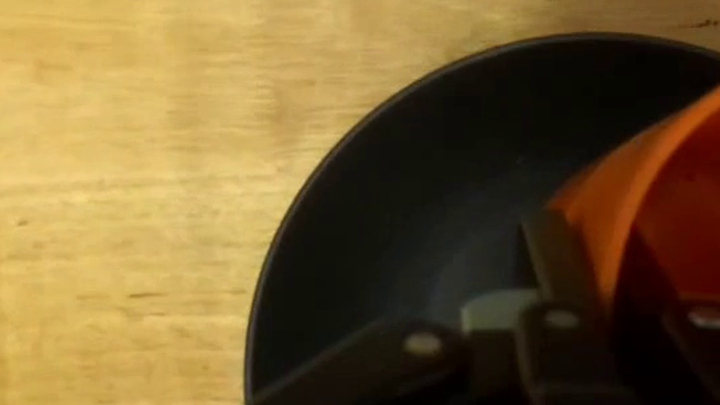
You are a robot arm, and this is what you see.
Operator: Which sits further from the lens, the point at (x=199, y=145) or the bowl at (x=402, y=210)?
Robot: the point at (x=199, y=145)
